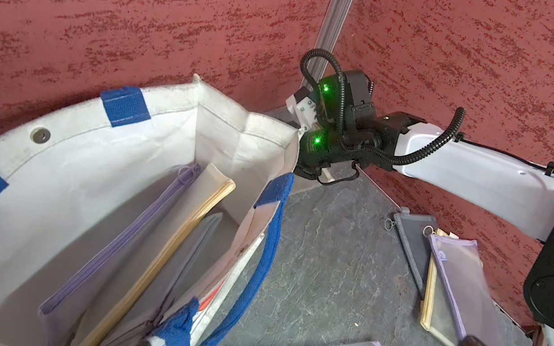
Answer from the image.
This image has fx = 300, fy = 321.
1. From where this photo was taken, how far away is the spot at (474,274) (mm)? Roughly is fine.
579
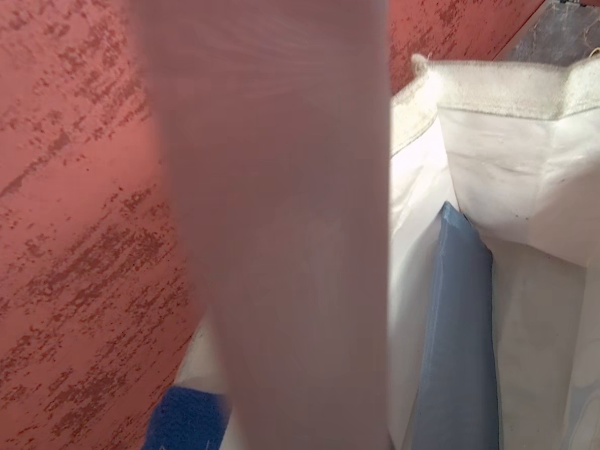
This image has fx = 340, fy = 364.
2. From where this photo was taken, how far away is the canvas bag at pixel (556,95) (mm)? Roughly is fine.
144
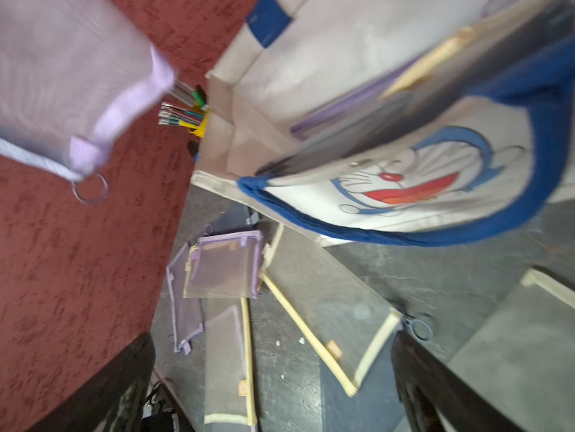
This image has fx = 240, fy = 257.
3. From where this photo was taken, how far away is the blue handle at pixel (542,149) (mm)? Roughly is fine.
129
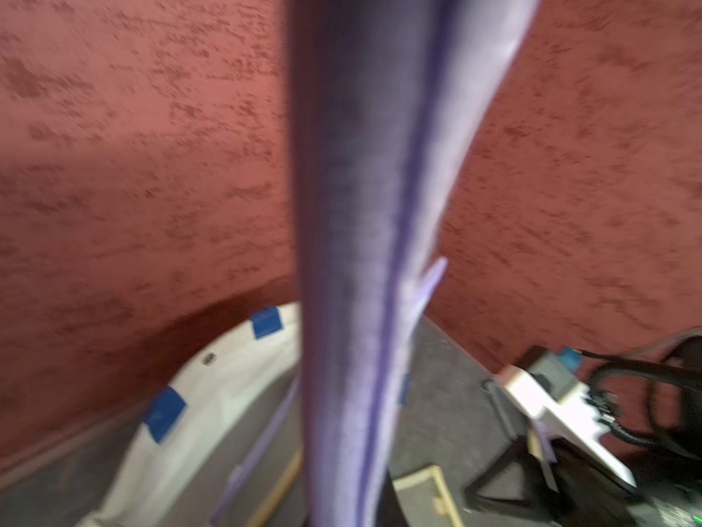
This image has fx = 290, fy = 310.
4. From where this photo was taken, how far away is the spot at (530,488) (mm)? Roughly is fine.
267
